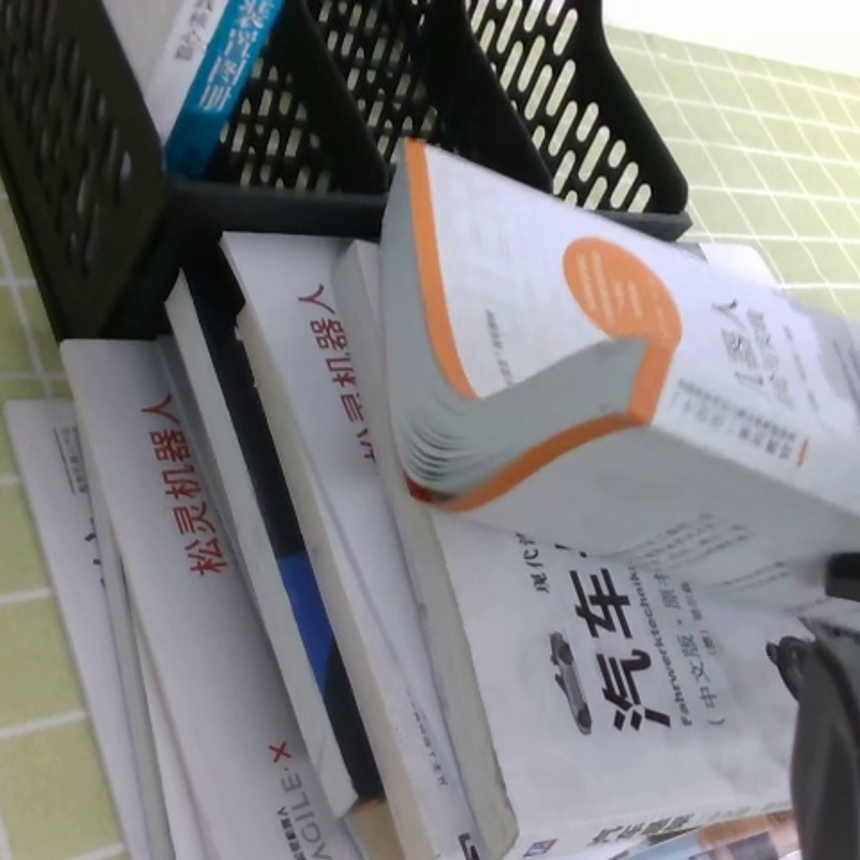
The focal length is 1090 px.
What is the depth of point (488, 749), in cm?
27.7
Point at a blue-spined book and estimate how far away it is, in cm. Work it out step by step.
Pixel: (183, 153)
Edge pixels: (198, 73), (240, 93)
Size in the image = √((240 − 198)² + (93 − 73)²) = 47 px
Actual size ≈ 1.5 cm
Distance from the camera = focal length × actual size ÷ size in the image = 1090 × 1.5 ÷ 47 = 34.8 cm
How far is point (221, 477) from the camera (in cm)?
36.2
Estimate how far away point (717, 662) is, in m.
0.329
